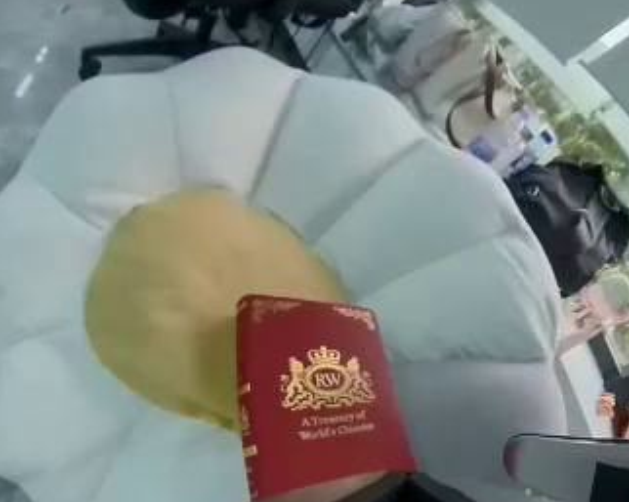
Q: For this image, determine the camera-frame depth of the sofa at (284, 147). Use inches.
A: Depth: 20.2 in.
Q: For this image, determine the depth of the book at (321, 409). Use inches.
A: Depth: 10.7 in.
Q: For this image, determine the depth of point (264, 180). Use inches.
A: Depth: 20.3 in.
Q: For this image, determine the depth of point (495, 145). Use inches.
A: Depth: 24.4 in.
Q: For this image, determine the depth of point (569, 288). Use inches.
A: Depth: 20.5 in.
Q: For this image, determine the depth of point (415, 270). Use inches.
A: Depth: 18.5 in.
